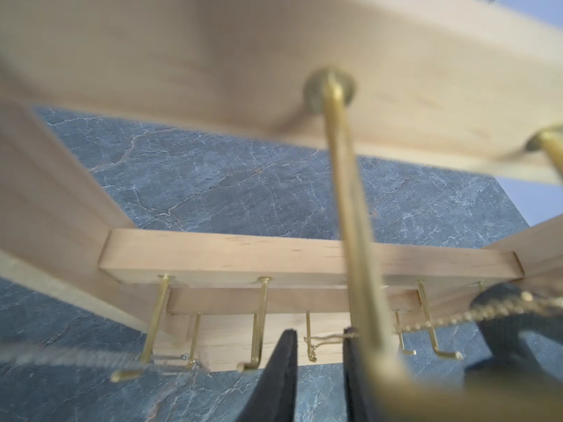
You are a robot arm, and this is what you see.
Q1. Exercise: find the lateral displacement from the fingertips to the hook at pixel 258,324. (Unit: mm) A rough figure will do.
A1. left by 26

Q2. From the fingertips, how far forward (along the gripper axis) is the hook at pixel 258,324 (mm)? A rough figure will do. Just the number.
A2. 12

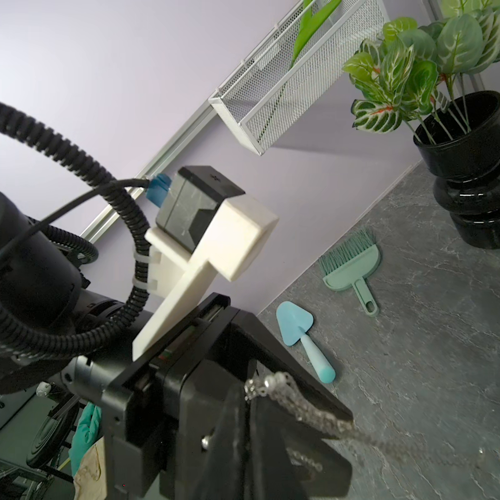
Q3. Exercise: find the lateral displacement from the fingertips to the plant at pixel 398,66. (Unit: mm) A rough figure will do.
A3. right by 170

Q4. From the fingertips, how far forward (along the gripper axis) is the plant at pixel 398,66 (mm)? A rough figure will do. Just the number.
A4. 302

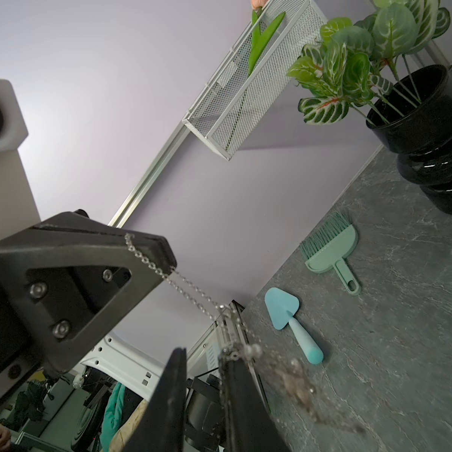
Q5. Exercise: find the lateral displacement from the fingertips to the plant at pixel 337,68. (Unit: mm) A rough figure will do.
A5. right by 162

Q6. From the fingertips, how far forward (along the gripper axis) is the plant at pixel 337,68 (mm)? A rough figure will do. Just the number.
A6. 293

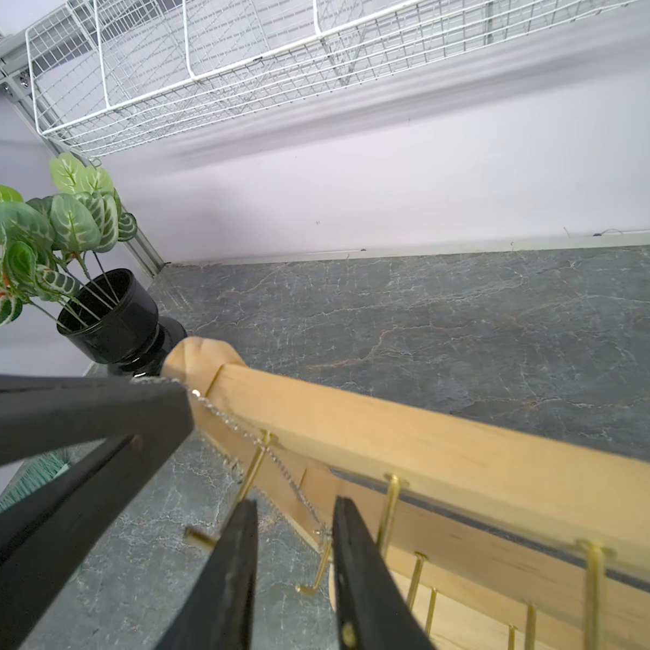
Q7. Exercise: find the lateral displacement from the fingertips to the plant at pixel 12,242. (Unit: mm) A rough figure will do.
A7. left by 244

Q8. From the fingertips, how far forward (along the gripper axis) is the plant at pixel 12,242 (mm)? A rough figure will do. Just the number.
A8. 243

